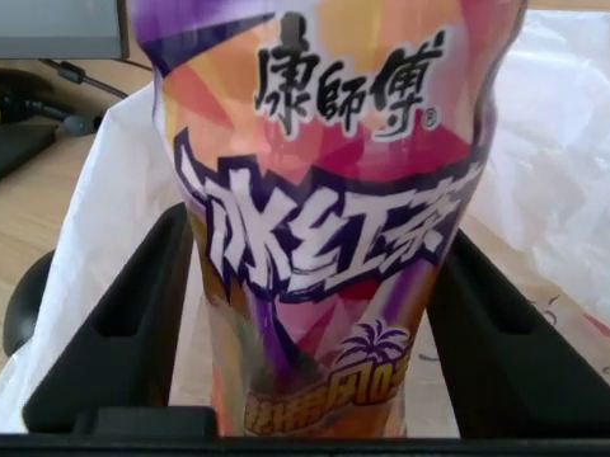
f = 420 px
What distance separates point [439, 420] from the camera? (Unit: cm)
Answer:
Maybe 16.4 centimetres.
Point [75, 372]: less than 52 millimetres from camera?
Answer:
Nope
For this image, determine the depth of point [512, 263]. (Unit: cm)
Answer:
Somewhere near 20.5 centimetres.
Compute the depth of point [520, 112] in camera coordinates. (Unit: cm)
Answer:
16.9 centimetres from the camera.
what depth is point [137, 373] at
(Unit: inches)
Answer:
That's 2.7 inches.
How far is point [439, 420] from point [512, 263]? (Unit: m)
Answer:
Looks like 0.084 metres.
